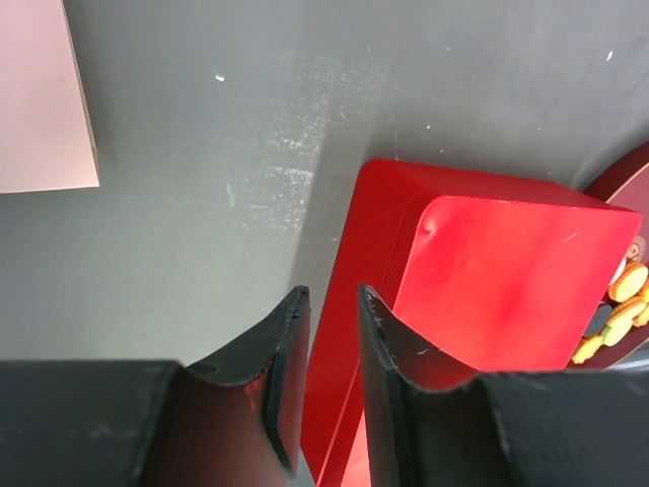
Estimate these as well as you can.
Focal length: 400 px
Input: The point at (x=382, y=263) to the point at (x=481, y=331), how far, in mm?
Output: That's roughly 89 millimeters.
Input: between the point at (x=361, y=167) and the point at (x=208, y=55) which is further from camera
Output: The point at (x=361, y=167) sits farther back.
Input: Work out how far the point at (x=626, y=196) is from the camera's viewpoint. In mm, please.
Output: About 374 millimeters from the camera.
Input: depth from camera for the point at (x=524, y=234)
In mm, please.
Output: I'd say 229 millimeters.
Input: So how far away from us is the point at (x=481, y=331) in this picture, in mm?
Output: 253 millimeters.
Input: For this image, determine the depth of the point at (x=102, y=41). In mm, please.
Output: Looks like 165 millimeters.
